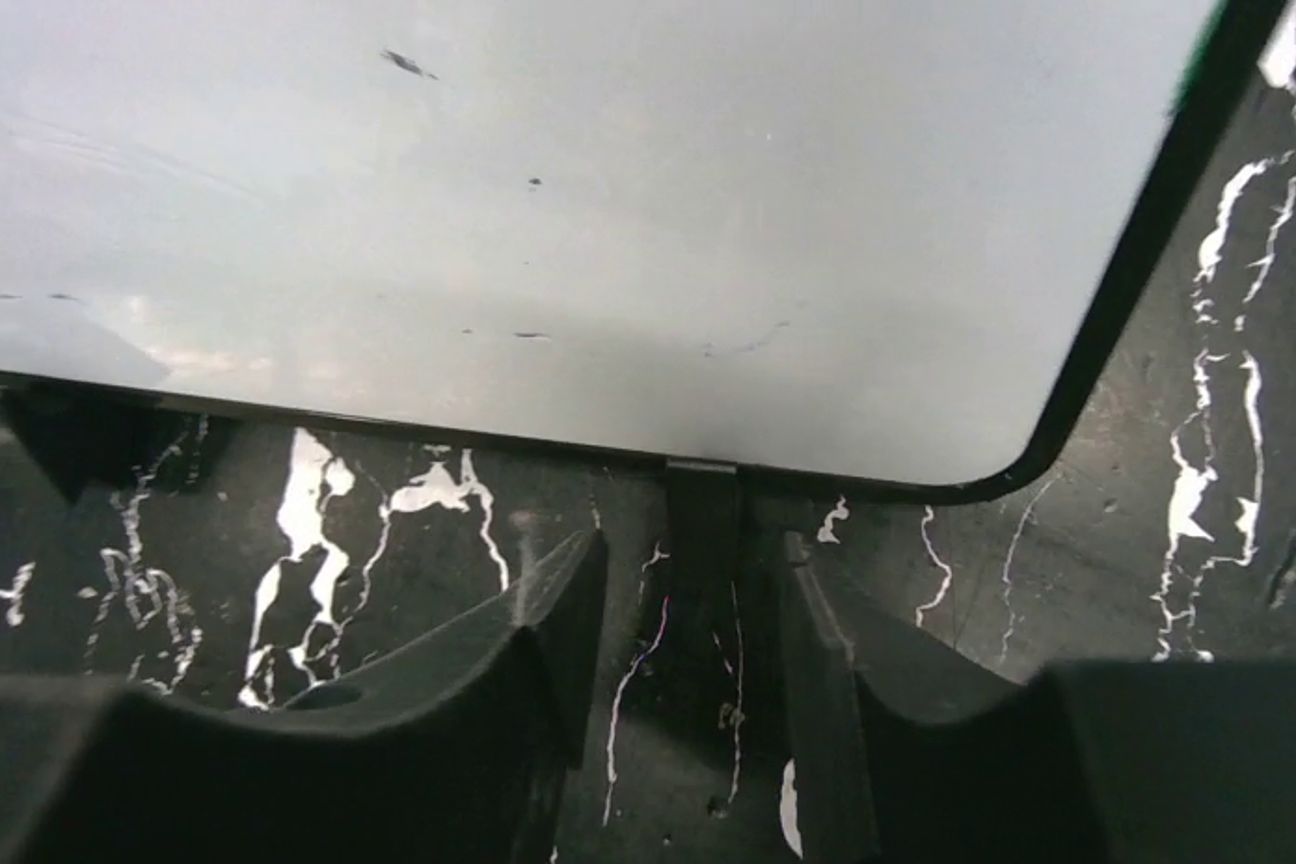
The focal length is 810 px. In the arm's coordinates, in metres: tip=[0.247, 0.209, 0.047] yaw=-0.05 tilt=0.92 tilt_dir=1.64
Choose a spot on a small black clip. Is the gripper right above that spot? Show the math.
Small black clip: at (701, 488)
Spot straight below the gripper: (708, 542)
Gap right in the image ≈ 0.000 m
Gap up in the image ≈ 0.012 m
Image right, in the arm's axes = (cos(yaw), sin(yaw)) = (cos(-0.05), sin(-0.05)) = (0.999, -0.050)
Image up, in the arm's axes = (-sin(yaw), cos(yaw)) = (0.050, 0.999)
Move = gap right × image right + gap up × image up = 0.000 × (0.999, -0.050) + 0.012 × (0.050, 0.999) = (0.001, 0.012) m
Target = tip + move = (0.247, 0.209) + (0.001, 0.012) = (0.248, 0.221) m
Length of the move = √(0.001² + 0.012²) = 0.012 m
Lined up (within 0.02 m)? 0.012 < 0.02, so yes
